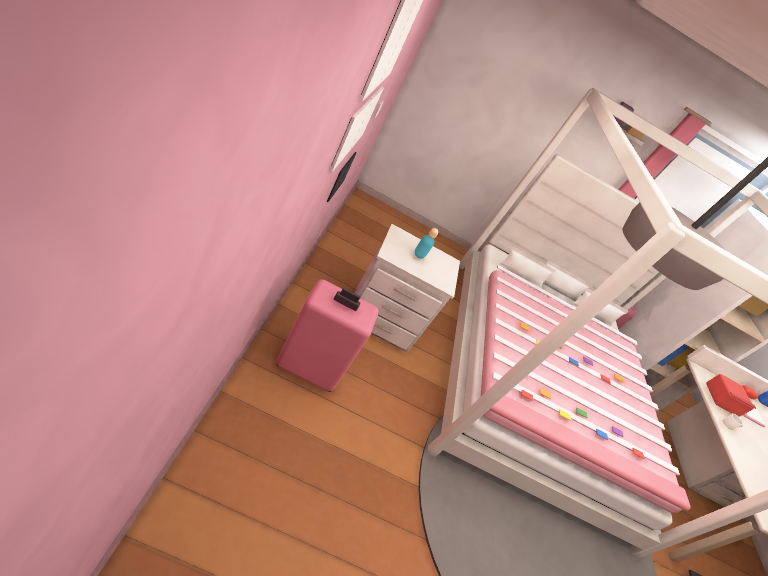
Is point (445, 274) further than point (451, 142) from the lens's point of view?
No

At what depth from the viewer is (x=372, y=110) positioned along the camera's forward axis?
285.4 cm

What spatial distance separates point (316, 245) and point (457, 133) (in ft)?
6.119

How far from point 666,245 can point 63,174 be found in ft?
6.655

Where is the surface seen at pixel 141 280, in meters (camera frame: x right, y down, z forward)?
(-0.465, -0.014, 0.860)

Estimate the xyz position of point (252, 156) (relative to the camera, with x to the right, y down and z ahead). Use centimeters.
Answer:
(-32.7, -32.7, 111.8)

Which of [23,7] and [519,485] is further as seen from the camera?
[519,485]

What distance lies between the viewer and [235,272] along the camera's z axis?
5.210ft

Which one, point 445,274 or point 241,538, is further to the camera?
point 445,274

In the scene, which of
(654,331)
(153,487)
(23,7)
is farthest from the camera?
(654,331)

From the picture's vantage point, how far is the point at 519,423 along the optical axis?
2819 mm

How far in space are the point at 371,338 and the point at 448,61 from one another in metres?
2.677

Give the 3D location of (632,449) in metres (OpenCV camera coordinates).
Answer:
(1.708, 1.110, 3.086)

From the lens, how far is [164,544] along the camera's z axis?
6.899 feet

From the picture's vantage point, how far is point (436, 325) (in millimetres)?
4072

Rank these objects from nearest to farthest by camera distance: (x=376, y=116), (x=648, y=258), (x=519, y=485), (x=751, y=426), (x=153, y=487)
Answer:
(x=648, y=258) < (x=153, y=487) < (x=519, y=485) < (x=376, y=116) < (x=751, y=426)

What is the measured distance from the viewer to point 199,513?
7.385 ft

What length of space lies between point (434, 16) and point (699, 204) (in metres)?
3.083

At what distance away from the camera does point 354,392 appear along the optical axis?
10.400ft

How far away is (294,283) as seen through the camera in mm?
3660

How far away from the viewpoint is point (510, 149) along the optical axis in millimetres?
4527

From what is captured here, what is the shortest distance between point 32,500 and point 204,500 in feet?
5.147

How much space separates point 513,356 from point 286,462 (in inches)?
67.60
